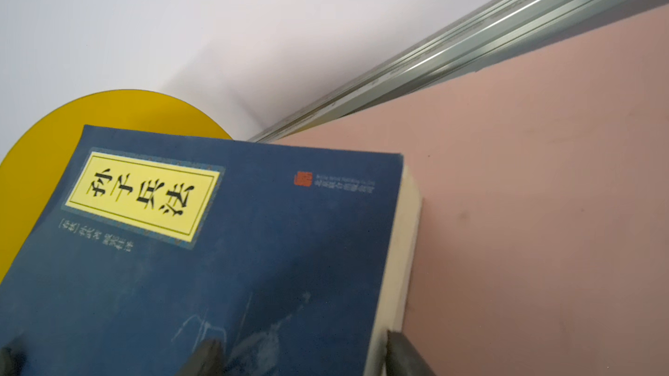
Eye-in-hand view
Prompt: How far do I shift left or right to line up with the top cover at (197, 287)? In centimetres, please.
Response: left: 3.6

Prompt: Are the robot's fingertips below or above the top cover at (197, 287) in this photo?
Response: below

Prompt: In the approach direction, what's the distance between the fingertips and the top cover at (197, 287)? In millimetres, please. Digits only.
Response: 23

